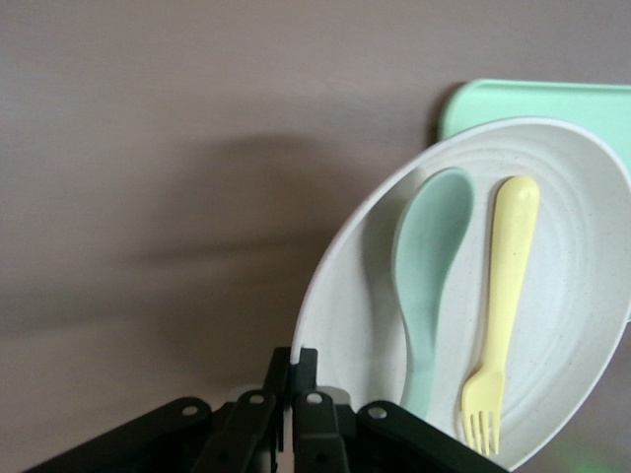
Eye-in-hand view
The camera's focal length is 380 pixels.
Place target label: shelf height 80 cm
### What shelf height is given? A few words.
80 cm

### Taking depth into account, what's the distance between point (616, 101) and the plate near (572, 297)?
0.267 m

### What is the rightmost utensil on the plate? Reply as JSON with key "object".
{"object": "fork"}

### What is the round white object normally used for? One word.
Eating

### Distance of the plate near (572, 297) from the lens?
0.208 m

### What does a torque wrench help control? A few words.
How tightly bolts are fastened

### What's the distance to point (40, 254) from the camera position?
0.226 m

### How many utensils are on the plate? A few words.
Two utensils

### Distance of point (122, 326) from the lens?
0.255 m

